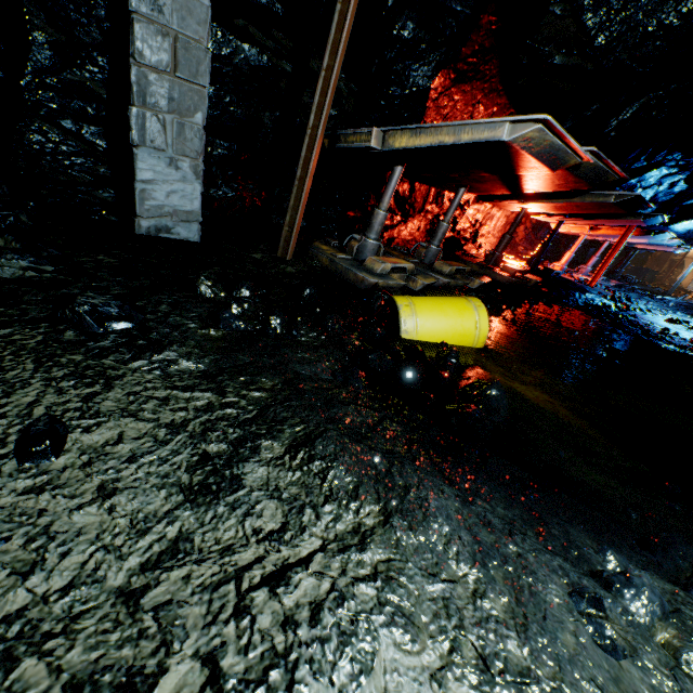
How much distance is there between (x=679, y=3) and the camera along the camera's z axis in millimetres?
4891

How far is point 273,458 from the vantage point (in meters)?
1.70

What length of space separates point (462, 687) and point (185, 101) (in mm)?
5424

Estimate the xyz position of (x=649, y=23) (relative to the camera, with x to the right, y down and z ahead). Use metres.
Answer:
(4.48, -4.78, 5.13)

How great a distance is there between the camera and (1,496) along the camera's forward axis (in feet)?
3.98

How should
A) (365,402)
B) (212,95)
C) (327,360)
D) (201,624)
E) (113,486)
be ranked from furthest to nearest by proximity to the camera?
1. (212,95)
2. (327,360)
3. (365,402)
4. (113,486)
5. (201,624)

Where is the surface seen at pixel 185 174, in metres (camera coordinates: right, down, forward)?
(-2.05, -2.19, 4.42)

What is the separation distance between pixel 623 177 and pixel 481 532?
616 cm

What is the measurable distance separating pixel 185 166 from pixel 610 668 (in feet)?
18.1

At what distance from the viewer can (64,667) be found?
85 centimetres

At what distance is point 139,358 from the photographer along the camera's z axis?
7.24 ft

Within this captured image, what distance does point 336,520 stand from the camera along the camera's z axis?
144 centimetres

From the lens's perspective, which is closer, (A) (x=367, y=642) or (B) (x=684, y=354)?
(A) (x=367, y=642)

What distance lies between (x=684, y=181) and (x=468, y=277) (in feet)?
22.6

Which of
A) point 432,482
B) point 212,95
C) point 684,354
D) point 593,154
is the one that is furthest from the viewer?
point 684,354

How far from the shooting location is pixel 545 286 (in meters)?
8.95

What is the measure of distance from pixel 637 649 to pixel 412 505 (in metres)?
0.90

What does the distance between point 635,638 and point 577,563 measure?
40 centimetres

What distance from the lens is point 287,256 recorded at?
16.8ft

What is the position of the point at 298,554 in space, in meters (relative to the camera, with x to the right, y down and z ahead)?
(-0.18, 0.76, 1.27)

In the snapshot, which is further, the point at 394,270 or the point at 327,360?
the point at 394,270

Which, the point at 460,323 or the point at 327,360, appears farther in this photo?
the point at 460,323

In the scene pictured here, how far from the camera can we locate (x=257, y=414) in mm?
2018
